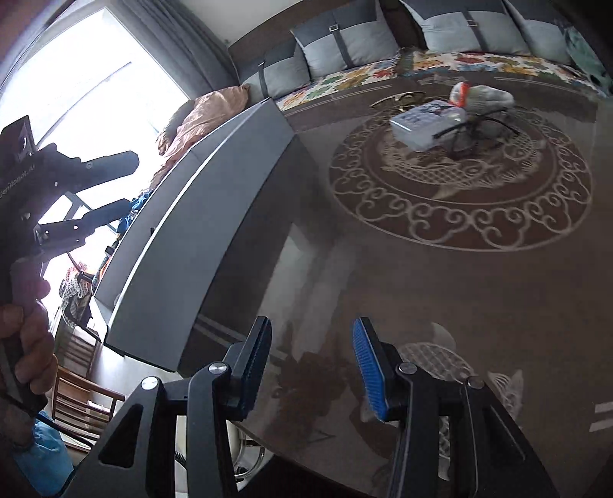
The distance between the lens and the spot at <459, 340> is 0.127 m.
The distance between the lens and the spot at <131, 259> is 0.428 m.
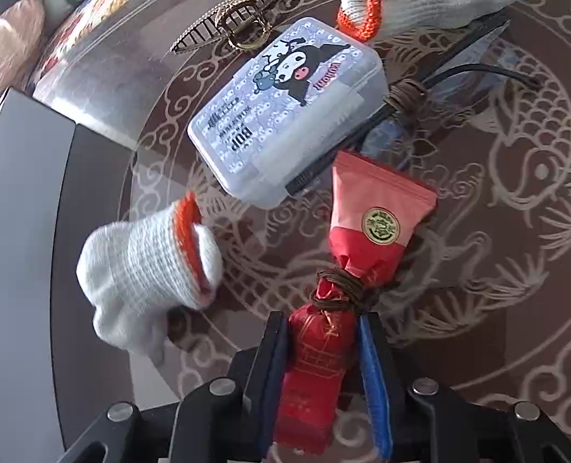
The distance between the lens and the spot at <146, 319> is 0.158 m.
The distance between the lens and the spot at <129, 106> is 0.271 m.
